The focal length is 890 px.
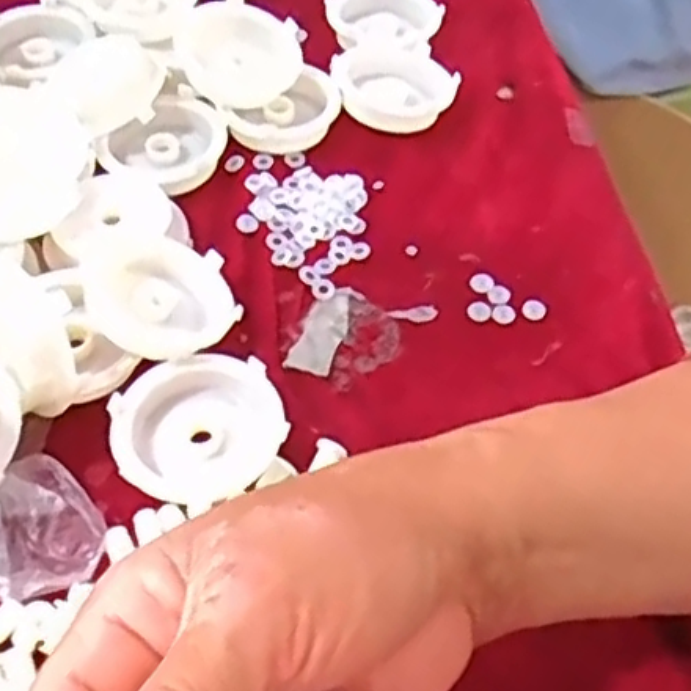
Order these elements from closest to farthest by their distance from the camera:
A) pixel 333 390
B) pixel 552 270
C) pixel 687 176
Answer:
pixel 333 390 < pixel 552 270 < pixel 687 176

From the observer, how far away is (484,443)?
229 mm

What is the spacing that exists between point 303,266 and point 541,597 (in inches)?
7.35

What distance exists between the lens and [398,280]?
37.6 cm

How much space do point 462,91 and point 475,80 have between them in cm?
1.4

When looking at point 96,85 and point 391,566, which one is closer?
point 391,566

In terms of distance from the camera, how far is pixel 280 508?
19.8 cm

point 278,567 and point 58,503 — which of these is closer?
point 278,567

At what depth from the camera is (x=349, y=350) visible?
35.2 centimetres

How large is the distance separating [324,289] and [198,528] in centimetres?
18.1

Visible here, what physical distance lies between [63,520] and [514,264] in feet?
0.677

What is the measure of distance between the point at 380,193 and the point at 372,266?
1.72 inches

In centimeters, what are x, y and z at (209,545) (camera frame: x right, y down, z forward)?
(-3.0, 4.4, 19.5)

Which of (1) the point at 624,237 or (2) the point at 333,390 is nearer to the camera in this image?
(2) the point at 333,390

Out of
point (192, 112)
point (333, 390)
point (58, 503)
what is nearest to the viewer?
point (58, 503)

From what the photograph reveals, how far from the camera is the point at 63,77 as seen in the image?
1.322 feet

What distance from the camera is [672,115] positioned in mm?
821

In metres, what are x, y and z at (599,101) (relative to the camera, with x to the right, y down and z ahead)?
(0.236, -0.227, 0.816)

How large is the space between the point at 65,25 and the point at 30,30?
0.057ft

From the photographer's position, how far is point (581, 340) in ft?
1.163

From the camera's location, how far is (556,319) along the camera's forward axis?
1.187 ft

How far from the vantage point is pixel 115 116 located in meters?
0.401

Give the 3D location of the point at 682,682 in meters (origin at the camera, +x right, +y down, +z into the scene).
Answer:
(0.103, 0.103, 0.271)
